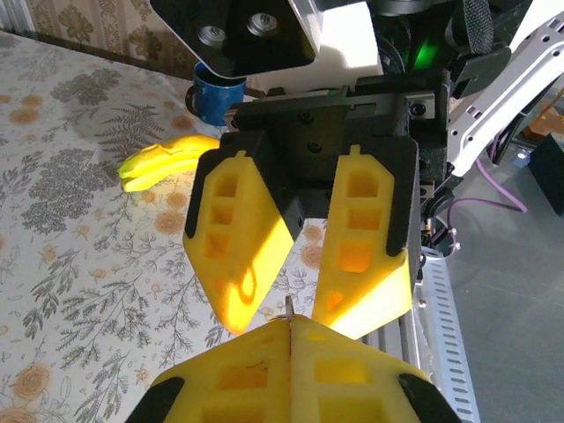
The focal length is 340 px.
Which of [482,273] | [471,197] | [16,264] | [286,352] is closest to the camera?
[286,352]

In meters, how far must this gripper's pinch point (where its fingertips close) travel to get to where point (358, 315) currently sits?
0.023

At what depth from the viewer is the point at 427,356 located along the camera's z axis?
0.419 m

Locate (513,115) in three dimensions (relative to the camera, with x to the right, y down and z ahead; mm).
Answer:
(261, -110, 389)

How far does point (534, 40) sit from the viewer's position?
0.354m

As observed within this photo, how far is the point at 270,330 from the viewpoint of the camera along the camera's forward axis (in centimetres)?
8.4

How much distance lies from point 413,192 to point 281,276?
0.359m

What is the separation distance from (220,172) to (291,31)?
0.186 ft

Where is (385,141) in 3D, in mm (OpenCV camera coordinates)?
(33, -23, 114)

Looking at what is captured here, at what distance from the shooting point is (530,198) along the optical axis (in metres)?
0.681

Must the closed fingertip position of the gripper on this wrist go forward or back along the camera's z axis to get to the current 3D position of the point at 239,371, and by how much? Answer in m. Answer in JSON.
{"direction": "back", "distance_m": 0.022}

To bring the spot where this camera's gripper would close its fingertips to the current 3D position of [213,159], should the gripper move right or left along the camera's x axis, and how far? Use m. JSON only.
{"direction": "left", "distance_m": 0.031}

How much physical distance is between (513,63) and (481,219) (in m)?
0.316

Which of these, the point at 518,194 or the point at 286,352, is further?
the point at 518,194

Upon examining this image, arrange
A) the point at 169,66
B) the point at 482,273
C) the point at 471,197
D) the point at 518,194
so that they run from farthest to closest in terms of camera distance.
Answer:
1. the point at 169,66
2. the point at 518,194
3. the point at 471,197
4. the point at 482,273

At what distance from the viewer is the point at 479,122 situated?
1.263ft

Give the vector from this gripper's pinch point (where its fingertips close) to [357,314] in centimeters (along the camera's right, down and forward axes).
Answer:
(2.0, -0.4, 0.9)

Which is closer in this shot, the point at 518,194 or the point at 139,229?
the point at 139,229

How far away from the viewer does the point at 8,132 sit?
0.504 meters

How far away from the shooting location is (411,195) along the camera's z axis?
10.4cm

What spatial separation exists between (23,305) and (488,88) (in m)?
0.558

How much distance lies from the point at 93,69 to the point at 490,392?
816 mm

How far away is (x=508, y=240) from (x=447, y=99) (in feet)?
1.882

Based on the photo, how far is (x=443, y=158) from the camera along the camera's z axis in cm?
13.7

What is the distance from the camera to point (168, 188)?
19.77 inches

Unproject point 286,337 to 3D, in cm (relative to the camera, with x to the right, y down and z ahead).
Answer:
(0.0, 2.9, 8.0)

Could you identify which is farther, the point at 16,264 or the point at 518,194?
the point at 518,194
